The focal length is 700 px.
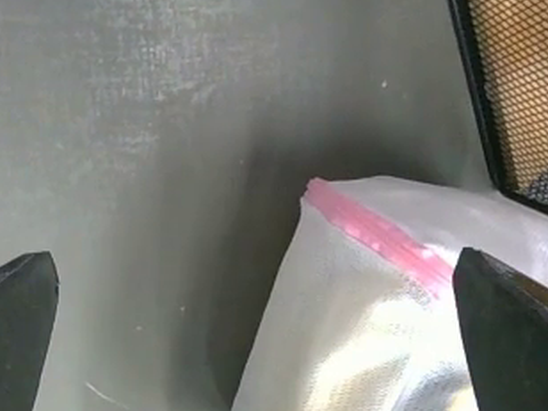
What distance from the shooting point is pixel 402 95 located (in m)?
0.34

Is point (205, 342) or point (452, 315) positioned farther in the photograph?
point (205, 342)

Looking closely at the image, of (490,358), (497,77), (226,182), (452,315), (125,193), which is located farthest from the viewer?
(497,77)

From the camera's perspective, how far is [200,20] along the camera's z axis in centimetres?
27.3

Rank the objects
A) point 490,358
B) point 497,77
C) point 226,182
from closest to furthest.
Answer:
point 490,358 → point 226,182 → point 497,77

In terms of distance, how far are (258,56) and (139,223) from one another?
0.283ft

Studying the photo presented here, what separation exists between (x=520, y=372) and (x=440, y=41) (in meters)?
0.26

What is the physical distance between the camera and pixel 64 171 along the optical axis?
0.26 metres

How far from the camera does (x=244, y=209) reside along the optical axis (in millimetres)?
315

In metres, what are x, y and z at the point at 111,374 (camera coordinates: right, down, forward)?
(-0.072, 0.074, 0.306)

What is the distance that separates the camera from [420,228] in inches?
9.54

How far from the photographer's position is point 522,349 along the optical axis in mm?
114

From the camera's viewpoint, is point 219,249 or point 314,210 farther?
point 219,249

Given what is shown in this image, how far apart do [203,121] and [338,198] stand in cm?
6.7

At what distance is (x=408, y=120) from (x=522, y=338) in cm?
24.6

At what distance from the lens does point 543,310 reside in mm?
110

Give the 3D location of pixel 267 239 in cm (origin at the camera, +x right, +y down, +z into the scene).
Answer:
(-0.3, 1.6, 32.7)

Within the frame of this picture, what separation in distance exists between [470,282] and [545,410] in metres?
0.04

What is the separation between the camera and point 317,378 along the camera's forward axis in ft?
0.81

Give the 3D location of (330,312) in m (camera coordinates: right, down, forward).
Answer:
(0.020, 0.038, 0.251)

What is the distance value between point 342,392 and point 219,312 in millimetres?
99

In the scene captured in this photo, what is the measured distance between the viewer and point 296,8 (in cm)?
29.5
